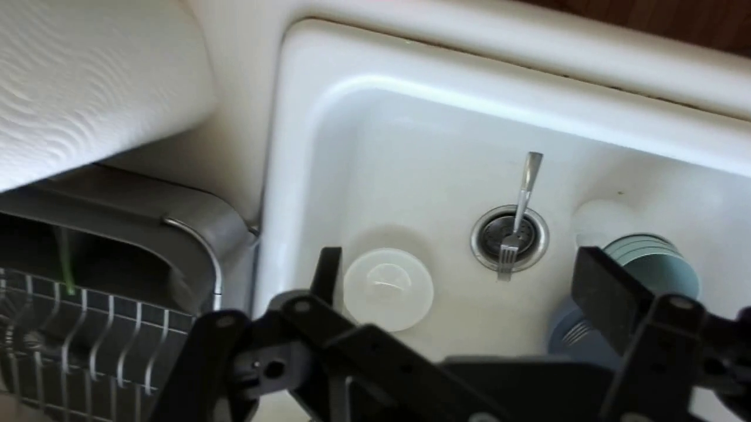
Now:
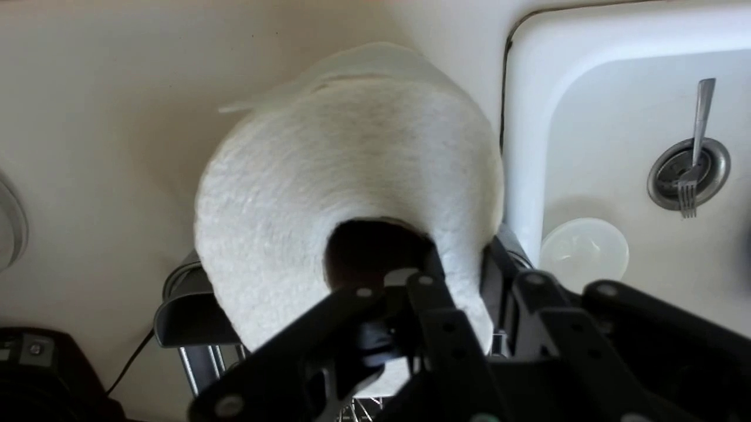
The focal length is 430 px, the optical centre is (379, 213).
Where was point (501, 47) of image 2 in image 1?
[277, 42]
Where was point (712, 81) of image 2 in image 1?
[540, 156]
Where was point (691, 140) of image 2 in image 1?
[515, 207]
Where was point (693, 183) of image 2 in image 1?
[514, 249]
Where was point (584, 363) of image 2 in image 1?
on the gripper
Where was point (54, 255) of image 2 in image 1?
out of view
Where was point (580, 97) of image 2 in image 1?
[417, 132]
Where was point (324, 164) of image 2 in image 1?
out of view
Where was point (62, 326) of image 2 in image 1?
out of view
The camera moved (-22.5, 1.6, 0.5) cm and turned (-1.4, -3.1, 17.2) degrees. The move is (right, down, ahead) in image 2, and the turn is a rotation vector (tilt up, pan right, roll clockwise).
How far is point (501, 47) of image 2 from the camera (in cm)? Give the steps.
Match in image 1: (277, 42)
Lens distortion: small
Without the rotation = (277, 42) rotated by (1.4, 3.1, -17.2) degrees = (253, 67)
Disparity in x = 253 - 501 = -248 px
Pixels from centre = 253 - 379 = -126 px
Depth = (focal length × move right - pixels from centre × move ahead) / disparity = (430 × (-22.5) - (-126) × 0.5) / (-248) = (-9675 - (-63)) / (-248) = -9612 / (-248) = 38.8 cm
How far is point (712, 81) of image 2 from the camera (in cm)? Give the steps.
Match in image 1: (540, 156)
Lens distortion: small
Without the rotation = (540, 156) rotated by (1.4, 3.1, -17.2) degrees = (541, 94)
Disparity in x = 541 - 712 = -171 px
Pixels from centre = 541 - 379 = 162 px
Depth = (focal length × move right - pixels from centre × move ahead) / disparity = (430 × (-22.5) - 162 × 0.5) / (-171) = (-9675 - 81) / (-171) = -9756 / (-171) = 57.1 cm
